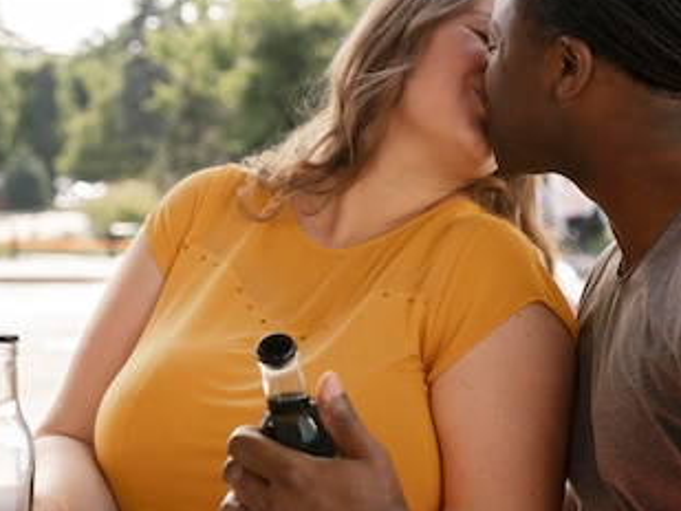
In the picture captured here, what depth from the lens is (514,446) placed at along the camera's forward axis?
2028 mm

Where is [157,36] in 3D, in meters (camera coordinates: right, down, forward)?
(-3.14, -3.77, 26.84)

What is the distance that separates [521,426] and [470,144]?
1.69 ft

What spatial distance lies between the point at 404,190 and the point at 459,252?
22cm

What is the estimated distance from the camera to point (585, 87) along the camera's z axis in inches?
65.8

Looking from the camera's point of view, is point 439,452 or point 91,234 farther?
point 91,234

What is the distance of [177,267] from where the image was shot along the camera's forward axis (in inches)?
97.9

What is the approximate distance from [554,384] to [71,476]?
2.32 feet

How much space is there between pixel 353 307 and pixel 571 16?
2.45 feet

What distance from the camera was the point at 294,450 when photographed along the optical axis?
1396 mm

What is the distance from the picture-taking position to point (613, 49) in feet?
5.39

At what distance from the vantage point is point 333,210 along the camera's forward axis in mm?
2487

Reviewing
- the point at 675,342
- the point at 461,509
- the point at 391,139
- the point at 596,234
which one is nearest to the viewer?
the point at 675,342

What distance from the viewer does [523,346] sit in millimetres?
2074

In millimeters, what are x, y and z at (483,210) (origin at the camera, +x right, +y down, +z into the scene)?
(223, -70, 2437)

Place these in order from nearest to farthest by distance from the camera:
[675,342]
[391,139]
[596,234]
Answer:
[675,342] < [391,139] < [596,234]

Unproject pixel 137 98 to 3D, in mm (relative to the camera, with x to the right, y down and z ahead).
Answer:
(-4126, -3207, 31857)

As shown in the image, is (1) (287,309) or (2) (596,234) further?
(2) (596,234)

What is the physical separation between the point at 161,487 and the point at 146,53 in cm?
3079

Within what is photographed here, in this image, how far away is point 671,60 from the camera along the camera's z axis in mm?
1647

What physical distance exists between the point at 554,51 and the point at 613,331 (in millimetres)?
348

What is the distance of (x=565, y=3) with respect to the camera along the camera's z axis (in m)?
1.67
